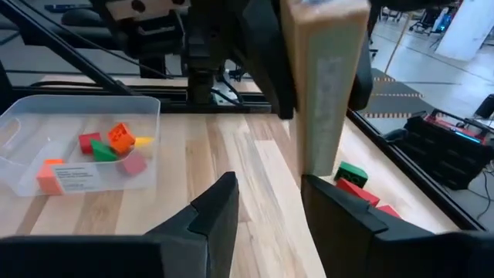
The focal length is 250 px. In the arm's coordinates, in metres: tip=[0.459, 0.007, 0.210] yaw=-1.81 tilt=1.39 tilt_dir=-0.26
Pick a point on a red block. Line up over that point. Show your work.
Red block: pixel (85, 137)
Going straight down, the gripper lands at: (275, 182)
Error right in the image: about -0.259 m
Error up in the image: about 0.258 m
Image right, in the arm's axes = (cos(yaw), sin(yaw)) = (cos(-1.81), sin(-1.81)) = (-0.237, -0.972)
Image up, in the arm's axes = (-sin(yaw), cos(yaw)) = (0.972, -0.237)
Move = error right * image right + error up * image up = -0.259 * (-0.237, -0.972) + 0.258 * (0.972, -0.237) = (0.312, 0.191) m
New position = tip + move = (0.459, 0.007) + (0.312, 0.191) = (0.771, 0.198) m
Length of the move = sqrt(0.312^2 + 0.191^2) = 0.366 m
Lined up before the move (within 0.02 m)? 0.366 >= 0.02, so no
